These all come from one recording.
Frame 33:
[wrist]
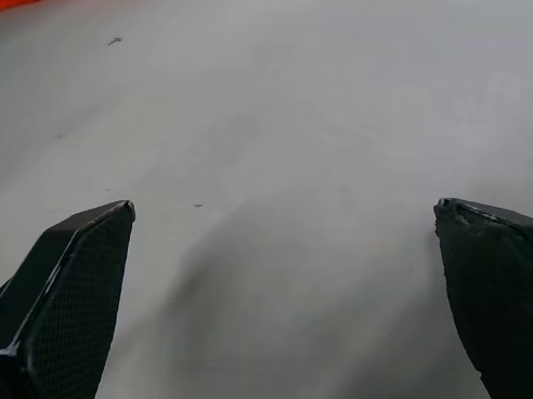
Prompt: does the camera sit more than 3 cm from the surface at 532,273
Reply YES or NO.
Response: YES

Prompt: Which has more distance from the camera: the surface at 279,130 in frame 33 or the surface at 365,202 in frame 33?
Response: surface at 279,130 in frame 33

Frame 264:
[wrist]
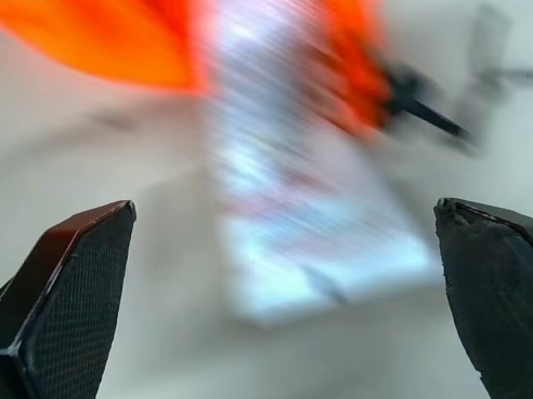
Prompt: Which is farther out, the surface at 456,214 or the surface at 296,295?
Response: surface at 296,295

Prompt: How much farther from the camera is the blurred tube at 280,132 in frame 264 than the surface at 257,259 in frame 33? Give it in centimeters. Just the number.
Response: 2.1

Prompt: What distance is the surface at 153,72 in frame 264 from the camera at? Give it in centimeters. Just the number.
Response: 14.4

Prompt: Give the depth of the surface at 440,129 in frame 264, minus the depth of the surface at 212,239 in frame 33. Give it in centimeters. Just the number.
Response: 2.2

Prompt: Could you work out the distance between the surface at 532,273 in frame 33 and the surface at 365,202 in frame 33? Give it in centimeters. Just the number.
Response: 6.3

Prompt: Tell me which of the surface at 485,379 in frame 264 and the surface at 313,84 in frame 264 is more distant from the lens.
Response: surface at 313,84 in frame 264

